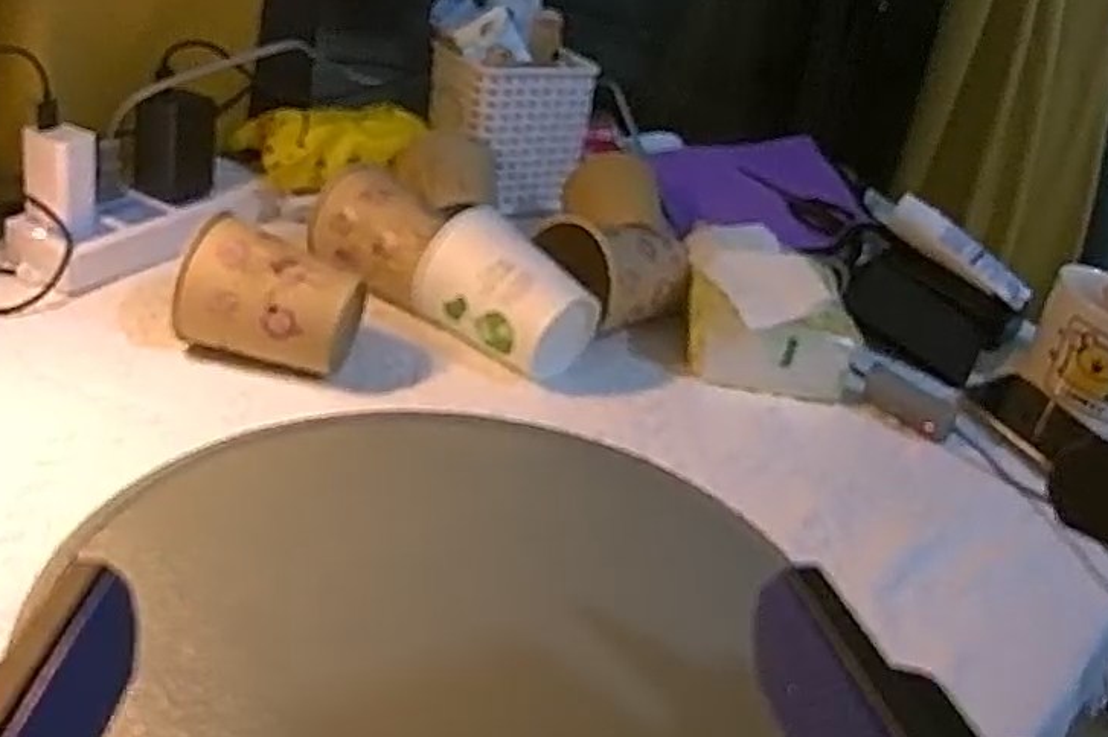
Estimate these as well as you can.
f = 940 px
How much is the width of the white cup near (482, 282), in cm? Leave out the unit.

6.0

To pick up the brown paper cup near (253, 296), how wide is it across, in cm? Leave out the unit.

6.2

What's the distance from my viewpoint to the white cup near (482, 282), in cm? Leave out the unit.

48.2

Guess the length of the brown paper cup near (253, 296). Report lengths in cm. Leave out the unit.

9.2

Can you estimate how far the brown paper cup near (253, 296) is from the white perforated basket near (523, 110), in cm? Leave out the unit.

29.1

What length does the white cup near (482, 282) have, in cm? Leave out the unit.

9.8

